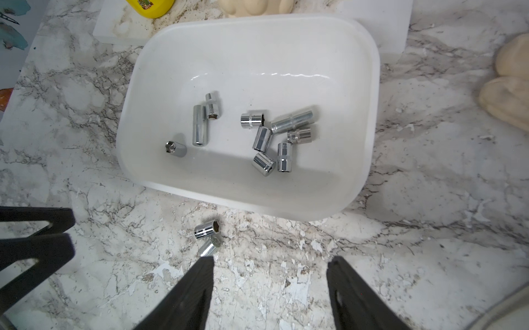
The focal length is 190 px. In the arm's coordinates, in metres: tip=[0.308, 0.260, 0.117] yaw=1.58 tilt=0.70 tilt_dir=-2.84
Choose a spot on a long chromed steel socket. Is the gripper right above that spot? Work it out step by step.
Long chromed steel socket: at (293, 120)
Going straight down, the gripper lands at: (290, 236)
Error right in the picture: about 0.007 m
Error up in the picture: about 0.115 m
Picture right, in the arm's axes = (cos(yaw), sin(yaw)) = (cos(1.58), sin(1.58)) = (-0.009, 1.000)
Picture up, in the arm's axes = (-sin(yaw), cos(yaw)) = (-1.000, -0.009)
Move = error right * picture right + error up * picture up = 0.007 * (-0.009, 1.000) + 0.115 * (-1.000, -0.009) = (-0.115, 0.006) m
New position = tip + move = (0.308, 0.260) + (-0.115, 0.006) = (0.193, 0.266) m
Distance to move = sqrt((-0.115)^2 + 0.006^2) = 0.115 m
Lined up (within 0.02 m)? 0.115 >= 0.02, so no
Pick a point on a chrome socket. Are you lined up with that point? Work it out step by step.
Chrome socket: at (263, 163)
Going straight down, the gripper lands at: (290, 236)
Error right in the picture: about -0.026 m
Error up in the picture: about 0.072 m
Picture right, in the arm's axes = (cos(yaw), sin(yaw)) = (cos(1.58), sin(1.58)) = (-0.009, 1.000)
Picture up, in the arm's axes = (-sin(yaw), cos(yaw)) = (-1.000, -0.009)
Move = error right * picture right + error up * picture up = -0.026 * (-0.009, 1.000) + 0.072 * (-1.000, -0.009) = (-0.072, -0.027) m
New position = tip + move = (0.308, 0.260) + (-0.072, -0.027) = (0.236, 0.233) m
Distance to move = sqrt((-0.072)^2 + (-0.027)^2) = 0.077 m
Lined up (within 0.02 m)? 0.077 >= 0.02, so no
